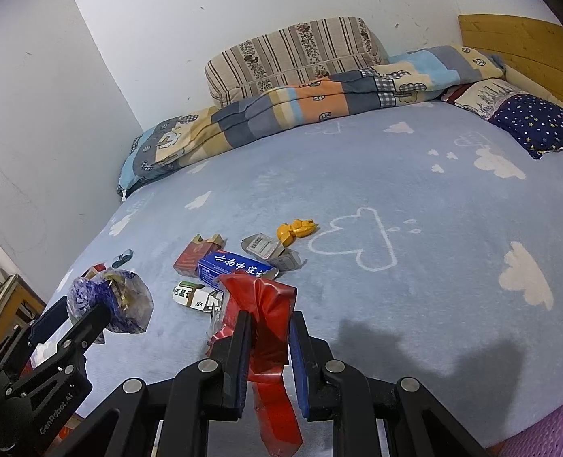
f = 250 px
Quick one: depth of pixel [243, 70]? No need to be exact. Approx. 93 cm
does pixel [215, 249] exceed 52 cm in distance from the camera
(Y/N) N
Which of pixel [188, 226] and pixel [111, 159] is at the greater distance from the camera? Pixel [111, 159]
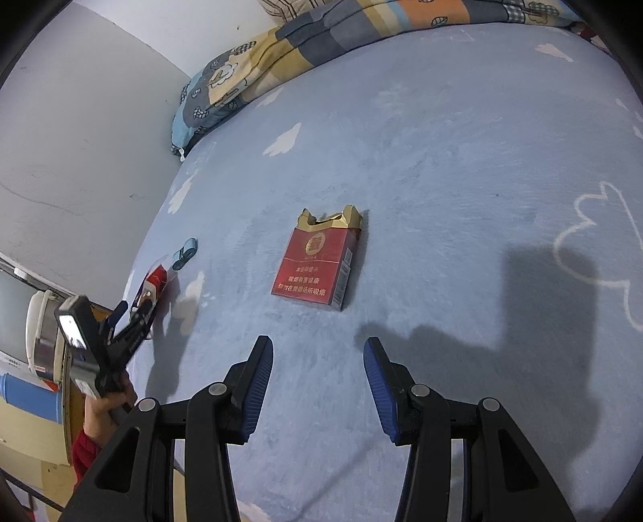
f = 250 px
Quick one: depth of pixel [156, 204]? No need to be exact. Approx. 70 cm
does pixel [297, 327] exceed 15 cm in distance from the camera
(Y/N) Y
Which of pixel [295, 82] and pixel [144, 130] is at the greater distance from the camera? Pixel [144, 130]
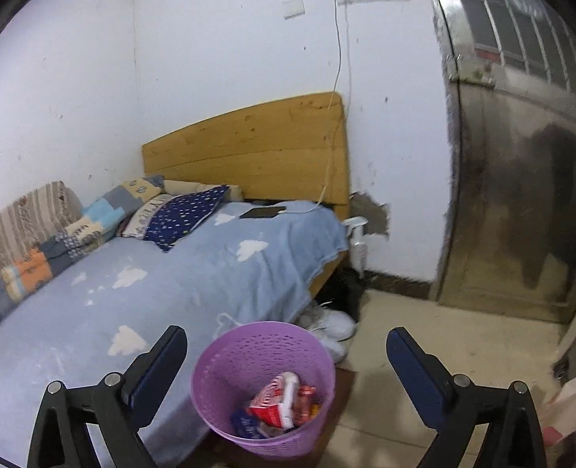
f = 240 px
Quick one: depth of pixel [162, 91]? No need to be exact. Approx. 110 cm
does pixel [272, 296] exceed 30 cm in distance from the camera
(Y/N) Y
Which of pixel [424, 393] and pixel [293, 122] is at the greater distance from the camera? Pixel [293, 122]
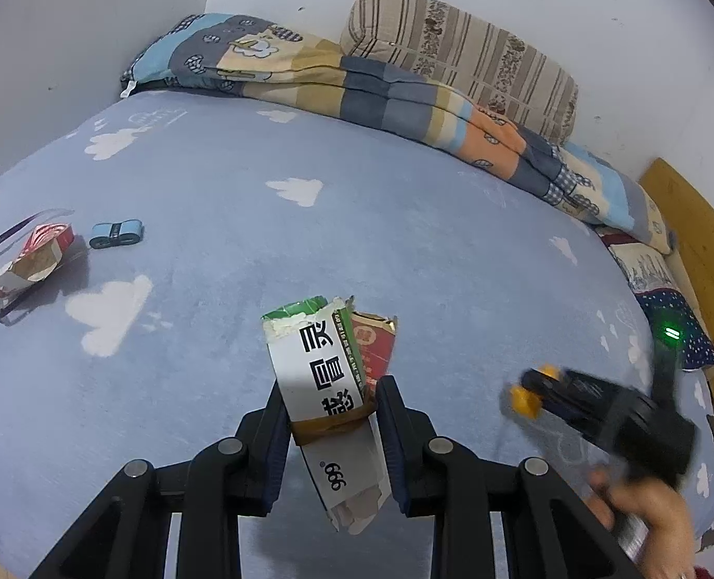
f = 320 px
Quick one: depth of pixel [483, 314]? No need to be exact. Approx. 37 cm
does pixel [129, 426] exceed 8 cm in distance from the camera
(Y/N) Y
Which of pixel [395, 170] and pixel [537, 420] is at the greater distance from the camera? Pixel [395, 170]
